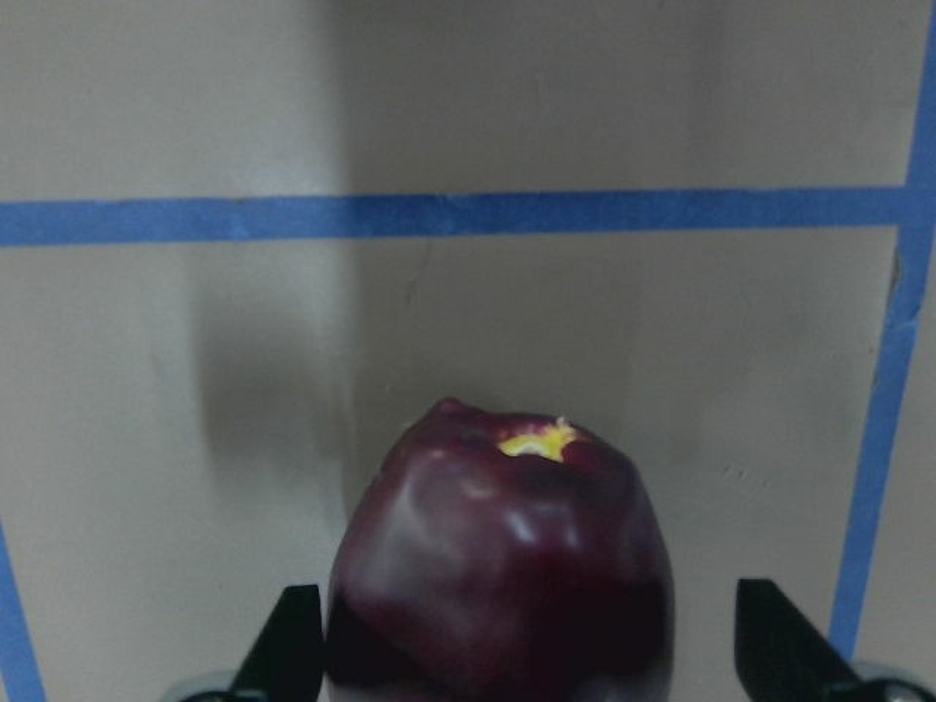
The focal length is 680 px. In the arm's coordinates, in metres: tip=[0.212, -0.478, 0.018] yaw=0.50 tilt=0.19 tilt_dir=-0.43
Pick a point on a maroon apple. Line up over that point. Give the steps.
Maroon apple: pixel (499, 540)
Spot straight below the gripper: (524, 596)
Error right in the picture ≈ -0.008 m
Error up in the picture ≈ 0.024 m
Picture right, in the arm's axes = (cos(yaw), sin(yaw)) = (cos(0.50), sin(0.50)) = (0.878, 0.479)
Picture up, in the arm's axes = (-sin(yaw), cos(yaw)) = (-0.479, 0.878)
Move = error right × picture right + error up × picture up = -0.008 × (0.878, 0.479) + 0.024 × (-0.479, 0.878) = (-0.019, 0.017) m
Target = tip + move = (0.212, -0.478) + (-0.019, 0.017) = (0.193, -0.461) m
Length of the move = √((-0.019)² + 0.017²) = 0.025 m
Lined up before moving (within 0.02 m)? 0.025 ≥ 0.02, so no
